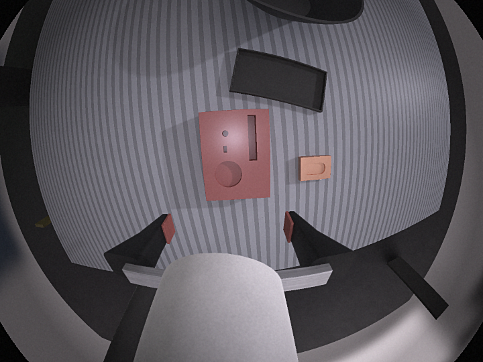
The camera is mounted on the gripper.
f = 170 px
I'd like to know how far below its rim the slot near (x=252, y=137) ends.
Roughly 1.6 cm
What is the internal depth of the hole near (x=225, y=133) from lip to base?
Roughly 1.7 cm
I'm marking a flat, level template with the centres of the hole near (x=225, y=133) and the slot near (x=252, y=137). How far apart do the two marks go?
Roughly 3.8 cm
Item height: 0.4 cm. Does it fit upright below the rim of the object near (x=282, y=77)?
Yes
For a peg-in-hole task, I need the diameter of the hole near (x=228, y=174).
Roughly 4.0 cm
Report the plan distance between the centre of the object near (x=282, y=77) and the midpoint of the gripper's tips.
Roughly 17.3 cm
